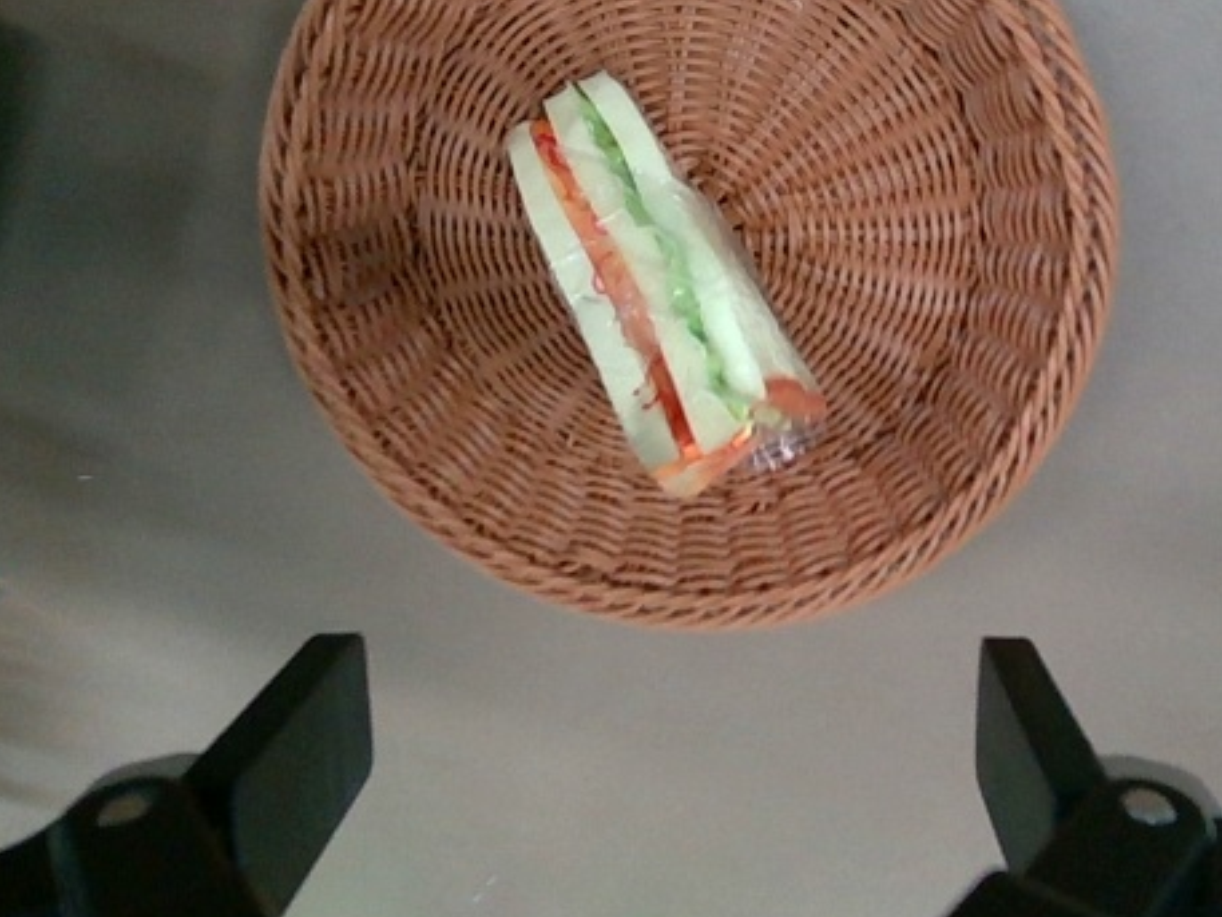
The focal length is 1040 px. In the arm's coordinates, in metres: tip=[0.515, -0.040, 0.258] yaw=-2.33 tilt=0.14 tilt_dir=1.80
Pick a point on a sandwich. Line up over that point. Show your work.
Sandwich: at (707, 383)
Where the gripper would land: (752, 360)
Offset right in the image ≈ -0.012 m
Offset up in the image ≈ -0.005 m
Image right, in the arm's axes = (cos(yaw), sin(yaw)) = (cos(-2.33), sin(-2.33)) = (-0.688, -0.725)
Image up, in the arm's axes = (-sin(yaw), cos(yaw)) = (0.725, -0.688)
Move = offset right × image right + offset up × image up = -0.012 × (-0.688, -0.725) + (-0.005) × (0.725, -0.688) = (0.005, 0.012) m
Target = tip + move = (0.515, -0.040) + (0.005, 0.012) = (0.520, -0.028) m
Distance to move = √(0.005² + 0.012²) = 0.013 m
Lined up already (within 0.02 m)? 0.013 < 0.02, so yes
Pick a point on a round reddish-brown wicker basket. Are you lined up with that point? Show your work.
Round reddish-brown wicker basket: at (848, 57)
Where the gripper would land: (752, 360)
Offset right in the image ≈ 0.028 m
Offset up in the image ≈ 0.082 m
Image right, in the arm's axes = (cos(yaw), sin(yaw)) = (cos(-2.33), sin(-2.33)) = (-0.688, -0.725)
Image up, in the arm's axes = (-sin(yaw), cos(yaw)) = (0.725, -0.688)
Move = offset right × image right + offset up × image up = 0.028 × (-0.688, -0.725) + 0.082 × (0.725, -0.688) = (0.040, -0.077) m
Target = tip + move = (0.515, -0.040) + (0.040, -0.077) = (0.555, -0.117) m
Distance to move = √(0.040² + (-0.077)²) = 0.087 m
Lined up (within 0.02 m)? 0.087 ≥ 0.02, so no
